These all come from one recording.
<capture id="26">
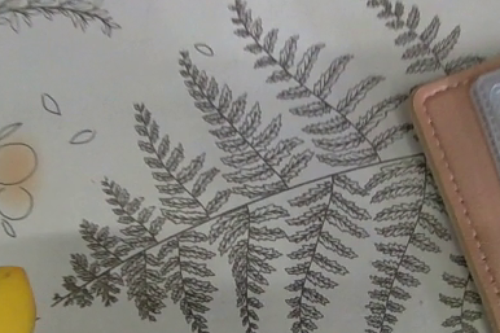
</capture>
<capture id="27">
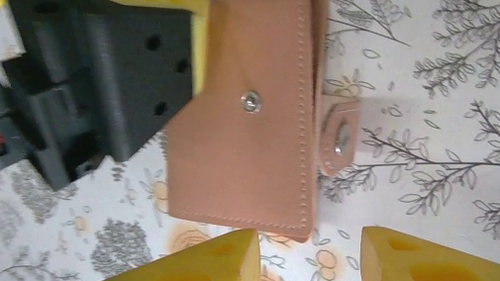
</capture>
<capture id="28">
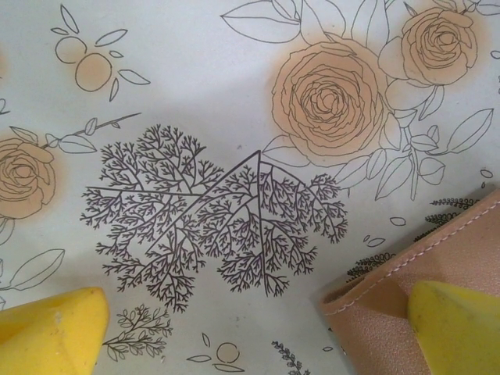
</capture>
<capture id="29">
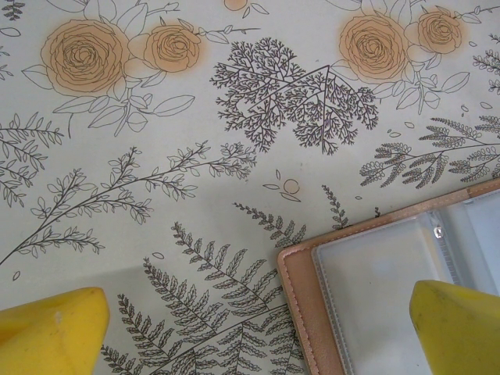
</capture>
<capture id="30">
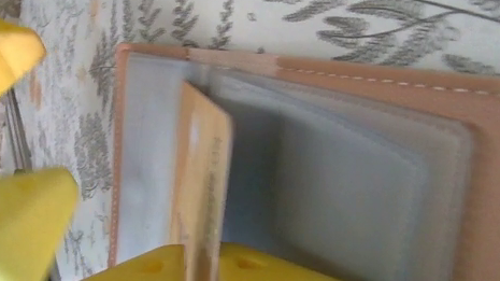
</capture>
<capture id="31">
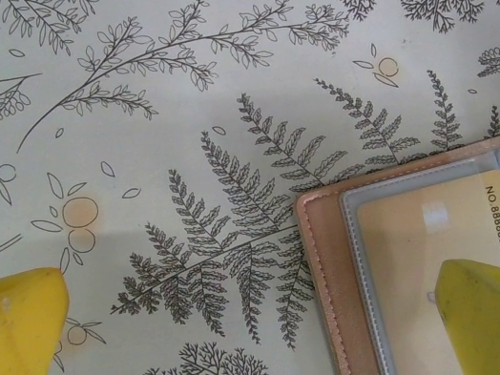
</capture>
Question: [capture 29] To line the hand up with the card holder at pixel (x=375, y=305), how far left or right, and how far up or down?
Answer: Right 0.053 m and down 0.035 m.

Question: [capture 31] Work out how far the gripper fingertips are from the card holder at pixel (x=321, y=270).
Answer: 0.047 m.

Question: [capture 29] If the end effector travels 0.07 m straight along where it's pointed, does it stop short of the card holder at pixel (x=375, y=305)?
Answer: Nope.

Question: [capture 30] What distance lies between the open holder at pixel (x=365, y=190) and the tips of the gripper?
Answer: 0.039 m.

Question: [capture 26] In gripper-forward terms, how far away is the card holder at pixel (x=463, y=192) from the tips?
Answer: 0.031 m.

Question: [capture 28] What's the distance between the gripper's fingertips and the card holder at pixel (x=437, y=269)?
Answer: 0.056 m.

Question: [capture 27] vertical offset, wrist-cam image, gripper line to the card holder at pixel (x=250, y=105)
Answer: Up 0.004 m.

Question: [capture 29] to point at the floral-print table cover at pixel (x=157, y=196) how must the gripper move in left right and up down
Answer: Left 0.045 m and up 0.008 m.

